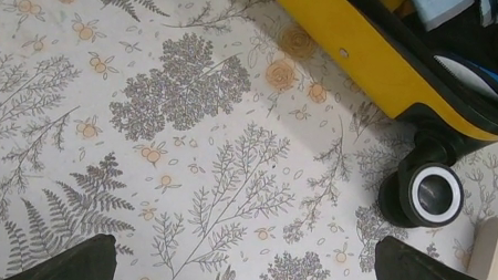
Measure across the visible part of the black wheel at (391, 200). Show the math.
True size ≈ 4.7 cm
Edges: (383, 180), (403, 227)
Size in pixels = √((403 - 383)² + (227 - 180)²) = 51 px
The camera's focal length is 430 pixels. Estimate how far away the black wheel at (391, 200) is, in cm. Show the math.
Distance from the camera = focal length · true size / size in pixels = 430 · 4.7 / 51 = 39.6 cm
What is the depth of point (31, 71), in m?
0.38
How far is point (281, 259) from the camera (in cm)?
37.5
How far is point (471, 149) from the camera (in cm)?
37.4
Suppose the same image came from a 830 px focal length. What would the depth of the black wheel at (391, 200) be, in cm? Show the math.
Distance from the camera = focal length · true size / size in pixels = 830 · 4.7 / 51 = 76.5 cm
